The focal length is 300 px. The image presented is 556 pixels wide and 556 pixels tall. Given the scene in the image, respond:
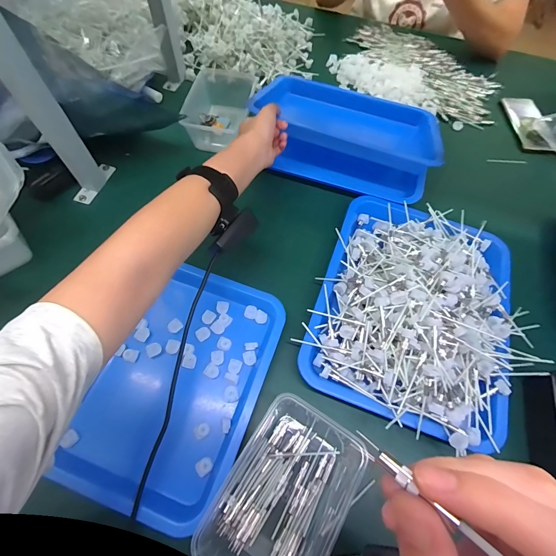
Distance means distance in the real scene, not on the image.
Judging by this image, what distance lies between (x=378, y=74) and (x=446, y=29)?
353 mm

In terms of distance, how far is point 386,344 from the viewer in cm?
36.0

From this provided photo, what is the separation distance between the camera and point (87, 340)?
0.697ft

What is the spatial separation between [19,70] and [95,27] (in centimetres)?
32.3

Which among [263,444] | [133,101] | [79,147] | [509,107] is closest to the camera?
[263,444]

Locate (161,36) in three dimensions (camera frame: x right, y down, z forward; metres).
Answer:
(-0.225, -0.465, 0.580)

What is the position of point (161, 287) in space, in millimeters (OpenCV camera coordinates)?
(-114, 10, 293)

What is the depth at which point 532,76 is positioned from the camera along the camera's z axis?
733 millimetres

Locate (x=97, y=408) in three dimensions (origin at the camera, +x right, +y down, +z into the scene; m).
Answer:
(-0.225, 0.163, 0.374)

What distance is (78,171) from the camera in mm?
505

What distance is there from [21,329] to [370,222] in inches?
18.73

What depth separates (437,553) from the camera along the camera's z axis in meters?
0.093

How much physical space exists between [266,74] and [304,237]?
0.440 m

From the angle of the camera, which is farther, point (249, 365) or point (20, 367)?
point (249, 365)

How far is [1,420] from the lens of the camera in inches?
6.62

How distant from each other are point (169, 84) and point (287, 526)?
32.06 inches

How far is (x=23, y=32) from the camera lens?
36.3 cm

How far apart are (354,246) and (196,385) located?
0.302m

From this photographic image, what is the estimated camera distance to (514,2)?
2.401 ft

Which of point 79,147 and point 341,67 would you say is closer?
point 79,147

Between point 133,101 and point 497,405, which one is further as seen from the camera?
point 133,101

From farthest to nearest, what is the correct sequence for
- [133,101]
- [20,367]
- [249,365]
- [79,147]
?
[133,101], [79,147], [249,365], [20,367]

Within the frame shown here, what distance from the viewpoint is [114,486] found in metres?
0.358
